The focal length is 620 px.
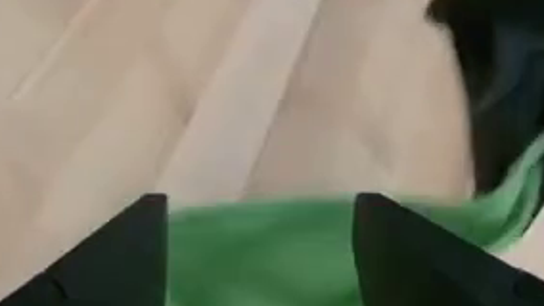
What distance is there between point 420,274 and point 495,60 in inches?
4.73

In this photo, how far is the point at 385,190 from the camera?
402mm

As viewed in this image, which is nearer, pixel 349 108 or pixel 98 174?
pixel 98 174

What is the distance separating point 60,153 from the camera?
327mm

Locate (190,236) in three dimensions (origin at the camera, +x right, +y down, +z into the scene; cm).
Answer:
(-4.3, 4.2, 31.9)

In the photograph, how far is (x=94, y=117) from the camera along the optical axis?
1.138 feet

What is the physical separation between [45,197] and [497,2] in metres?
0.233

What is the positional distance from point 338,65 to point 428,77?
0.250ft

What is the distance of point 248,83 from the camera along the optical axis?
0.402 metres

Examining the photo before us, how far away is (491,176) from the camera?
0.186 meters

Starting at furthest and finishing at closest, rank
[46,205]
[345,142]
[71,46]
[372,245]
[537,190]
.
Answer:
[345,142] → [71,46] → [46,205] → [537,190] → [372,245]

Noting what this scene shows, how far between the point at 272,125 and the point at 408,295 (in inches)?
12.12

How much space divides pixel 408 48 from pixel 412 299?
0.416 m

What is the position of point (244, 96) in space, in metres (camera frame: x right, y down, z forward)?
(-0.019, -0.036, 0.395)

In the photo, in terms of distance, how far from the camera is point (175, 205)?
0.339 meters

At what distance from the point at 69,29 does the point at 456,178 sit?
272 mm

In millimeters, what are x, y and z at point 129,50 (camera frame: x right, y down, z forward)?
(-90, -64, 379)

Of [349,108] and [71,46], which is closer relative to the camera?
[71,46]

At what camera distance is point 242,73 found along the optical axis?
405 mm

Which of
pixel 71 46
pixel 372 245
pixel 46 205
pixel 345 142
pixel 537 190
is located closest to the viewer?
pixel 372 245

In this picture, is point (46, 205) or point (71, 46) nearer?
point (46, 205)

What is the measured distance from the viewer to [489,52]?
188mm

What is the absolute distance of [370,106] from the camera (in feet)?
1.424
